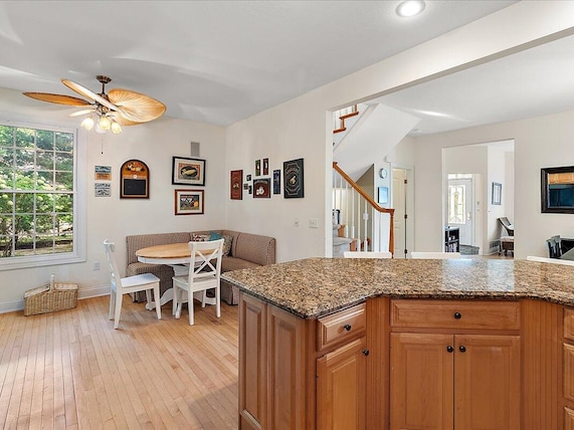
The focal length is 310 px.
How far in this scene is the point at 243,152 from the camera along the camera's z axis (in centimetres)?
521

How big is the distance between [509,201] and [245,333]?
9.50m

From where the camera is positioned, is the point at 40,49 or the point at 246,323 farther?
the point at 40,49

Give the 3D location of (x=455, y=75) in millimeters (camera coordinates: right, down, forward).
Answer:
(1816, -1495, 3245)

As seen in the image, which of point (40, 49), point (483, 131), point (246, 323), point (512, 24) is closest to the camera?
point (246, 323)

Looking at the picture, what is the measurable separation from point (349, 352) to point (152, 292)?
349cm

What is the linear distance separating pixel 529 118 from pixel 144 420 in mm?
6191

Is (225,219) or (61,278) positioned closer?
(61,278)

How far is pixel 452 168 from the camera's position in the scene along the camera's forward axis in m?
8.37

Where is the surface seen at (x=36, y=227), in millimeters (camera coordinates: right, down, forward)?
(-3286, 165, 4227)

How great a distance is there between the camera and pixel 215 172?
564 cm

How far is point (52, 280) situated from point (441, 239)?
632cm

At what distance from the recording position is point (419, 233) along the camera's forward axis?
20.6 ft

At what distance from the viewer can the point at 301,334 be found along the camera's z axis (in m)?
1.30

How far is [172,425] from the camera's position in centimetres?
193

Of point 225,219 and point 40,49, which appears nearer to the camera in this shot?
point 40,49

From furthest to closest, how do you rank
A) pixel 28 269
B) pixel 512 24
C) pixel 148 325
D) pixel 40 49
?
pixel 28 269 > pixel 148 325 > pixel 40 49 > pixel 512 24

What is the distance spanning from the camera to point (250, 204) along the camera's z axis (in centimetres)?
506

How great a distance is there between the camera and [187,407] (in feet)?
6.89

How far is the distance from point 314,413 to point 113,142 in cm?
467

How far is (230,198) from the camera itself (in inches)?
221

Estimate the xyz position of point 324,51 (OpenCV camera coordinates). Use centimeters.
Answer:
(34, -148, 280)

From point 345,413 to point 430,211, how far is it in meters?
5.49
